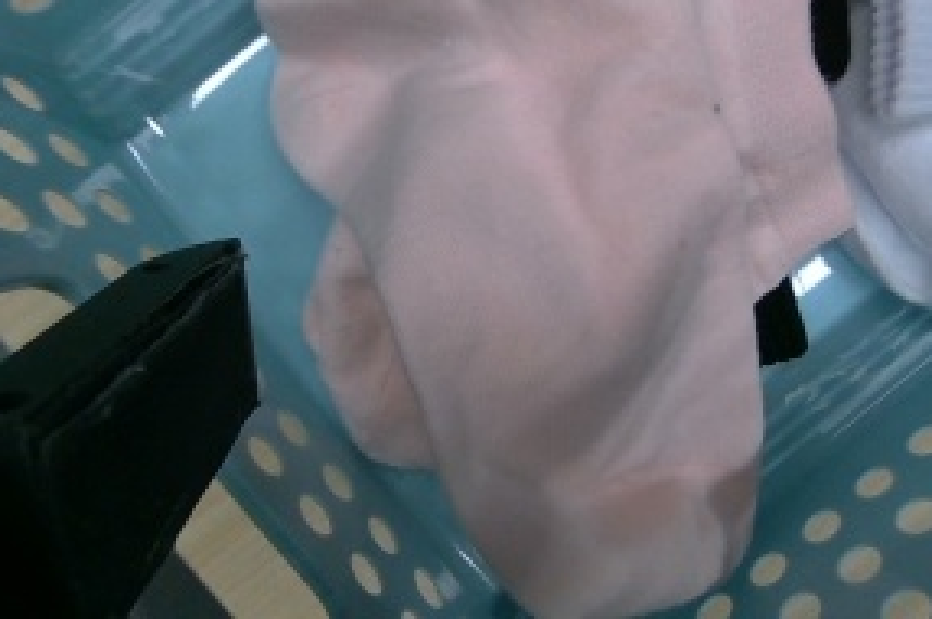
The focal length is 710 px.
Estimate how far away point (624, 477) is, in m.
0.128
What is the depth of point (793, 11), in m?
0.143
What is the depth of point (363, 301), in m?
0.149
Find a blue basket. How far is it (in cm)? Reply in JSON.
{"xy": [57, 151], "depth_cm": 14.4}
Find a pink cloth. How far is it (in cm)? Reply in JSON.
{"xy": [552, 115], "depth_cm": 13.5}
